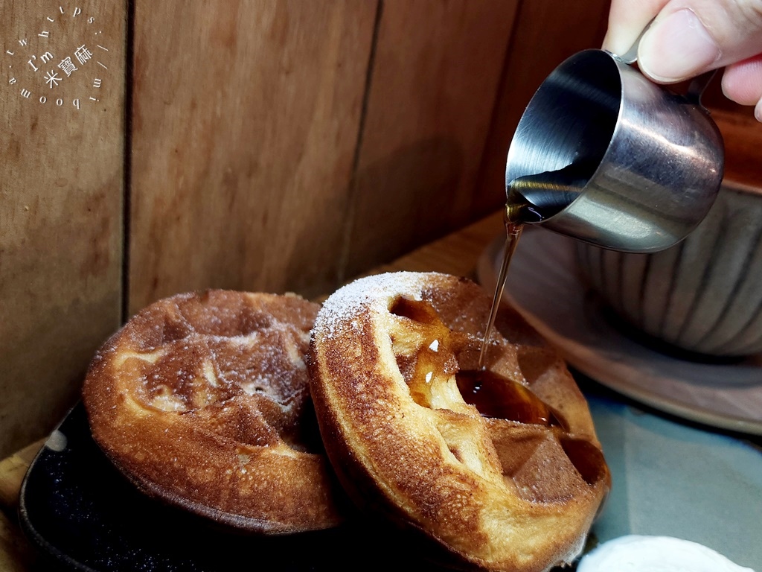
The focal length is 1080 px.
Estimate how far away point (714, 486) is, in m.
0.417
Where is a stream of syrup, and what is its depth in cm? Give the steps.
Location: (512, 243)
Endpoints: (480, 369), (519, 195)
Apparent size = √((519 - 480)² + (369 - 195)²) = 178 px
Actual size ≈ 6.1 cm
Distance from the camera = focal length × actual size / apparent size = 1080 × 6.1 / 178 = 37.0 cm
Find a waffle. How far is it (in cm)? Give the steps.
Location: (217, 409)
Endpoints: (130, 319), (324, 528)
Apparent size = √((324 - 130)² + (528 - 319)²) = 285 px
Actual size ≈ 9.1 cm
Distance from the camera = focal length × actual size / apparent size = 1080 × 9.1 / 285 = 34.5 cm
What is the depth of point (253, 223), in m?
0.438
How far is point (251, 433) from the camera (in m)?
0.343
